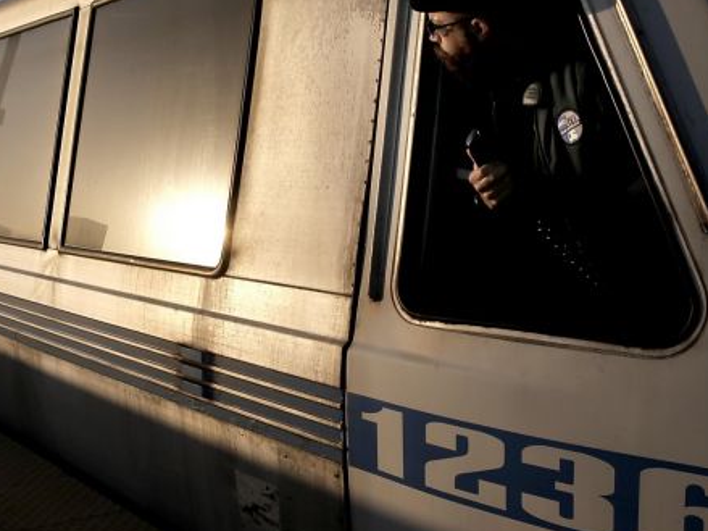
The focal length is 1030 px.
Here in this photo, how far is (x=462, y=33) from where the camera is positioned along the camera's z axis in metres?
2.72

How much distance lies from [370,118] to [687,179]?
97 cm

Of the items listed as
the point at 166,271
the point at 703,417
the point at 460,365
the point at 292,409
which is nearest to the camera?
the point at 703,417

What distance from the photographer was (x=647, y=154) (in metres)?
2.32

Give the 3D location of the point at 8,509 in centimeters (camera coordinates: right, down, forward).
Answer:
(-149, 106, 438)

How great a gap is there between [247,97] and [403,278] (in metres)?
1.01

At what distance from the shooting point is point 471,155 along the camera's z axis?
2.72 metres

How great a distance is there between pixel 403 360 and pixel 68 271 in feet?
7.29

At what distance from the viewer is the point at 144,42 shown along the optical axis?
414 centimetres

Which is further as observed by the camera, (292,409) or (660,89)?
(292,409)

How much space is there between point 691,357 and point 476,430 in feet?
1.82

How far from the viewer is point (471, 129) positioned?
282 cm

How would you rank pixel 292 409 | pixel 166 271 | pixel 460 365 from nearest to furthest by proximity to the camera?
pixel 460 365
pixel 292 409
pixel 166 271

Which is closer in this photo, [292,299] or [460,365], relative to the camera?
[460,365]

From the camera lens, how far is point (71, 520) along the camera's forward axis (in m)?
4.26

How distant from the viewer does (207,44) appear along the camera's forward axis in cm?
376

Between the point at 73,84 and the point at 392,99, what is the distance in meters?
2.27

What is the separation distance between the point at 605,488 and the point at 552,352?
1.02 ft

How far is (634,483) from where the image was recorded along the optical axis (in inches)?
91.2

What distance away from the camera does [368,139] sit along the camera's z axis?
2940 mm

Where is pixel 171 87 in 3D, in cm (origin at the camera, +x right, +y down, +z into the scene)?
(-71, -69, 394)

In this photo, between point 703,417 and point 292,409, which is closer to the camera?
point 703,417

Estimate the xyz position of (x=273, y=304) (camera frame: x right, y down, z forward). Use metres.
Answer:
(-0.25, 0.12, 3.20)
